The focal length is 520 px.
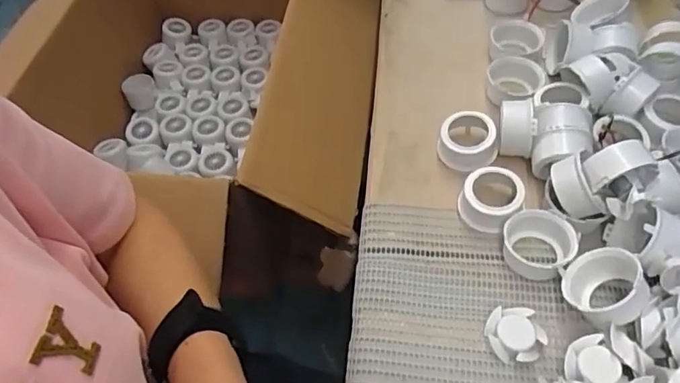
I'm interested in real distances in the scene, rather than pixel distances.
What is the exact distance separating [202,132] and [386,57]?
43.0 centimetres

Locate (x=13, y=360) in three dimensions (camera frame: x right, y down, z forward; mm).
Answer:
(-126, 65, 201)

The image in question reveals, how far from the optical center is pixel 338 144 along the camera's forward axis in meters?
1.199

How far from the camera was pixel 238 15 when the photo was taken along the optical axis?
106.7cm

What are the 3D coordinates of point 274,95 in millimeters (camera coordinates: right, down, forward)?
(-144, -210, 1149)

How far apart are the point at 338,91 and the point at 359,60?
0.086 meters

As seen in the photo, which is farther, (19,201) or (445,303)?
(445,303)

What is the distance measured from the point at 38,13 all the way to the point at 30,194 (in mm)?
941

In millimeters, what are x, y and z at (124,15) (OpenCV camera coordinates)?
(-421, -344, 1025)

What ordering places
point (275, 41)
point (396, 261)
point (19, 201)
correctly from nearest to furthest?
point (19, 201) < point (396, 261) < point (275, 41)

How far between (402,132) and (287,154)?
73.7 centimetres

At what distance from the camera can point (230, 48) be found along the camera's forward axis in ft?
3.355

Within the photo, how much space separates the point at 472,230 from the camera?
0.434 metres

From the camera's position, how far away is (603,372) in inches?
13.46

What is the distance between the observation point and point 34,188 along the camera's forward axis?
27.4 cm

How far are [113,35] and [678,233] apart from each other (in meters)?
1.018

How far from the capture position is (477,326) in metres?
0.389

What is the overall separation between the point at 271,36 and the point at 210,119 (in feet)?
0.803

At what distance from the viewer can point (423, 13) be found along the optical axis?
2.065 feet

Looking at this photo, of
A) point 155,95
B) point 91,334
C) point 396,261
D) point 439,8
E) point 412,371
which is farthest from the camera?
point 155,95

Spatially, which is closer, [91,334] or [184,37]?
[91,334]

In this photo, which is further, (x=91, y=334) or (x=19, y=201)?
(x=19, y=201)

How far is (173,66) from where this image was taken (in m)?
0.999
